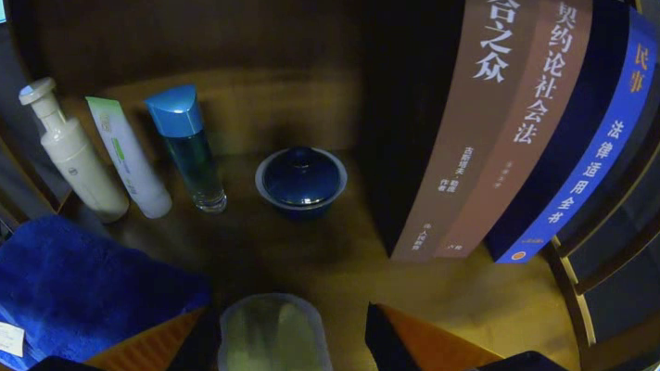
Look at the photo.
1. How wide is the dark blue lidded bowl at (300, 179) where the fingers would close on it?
About 7.5 cm
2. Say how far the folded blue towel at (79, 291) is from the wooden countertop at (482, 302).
About 30.4 cm
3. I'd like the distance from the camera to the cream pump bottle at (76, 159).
About 21.7 cm
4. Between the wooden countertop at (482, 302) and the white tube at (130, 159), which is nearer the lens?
The wooden countertop
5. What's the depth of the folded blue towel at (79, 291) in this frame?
About 15.8 cm
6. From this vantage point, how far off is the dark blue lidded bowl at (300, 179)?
About 23.7 cm
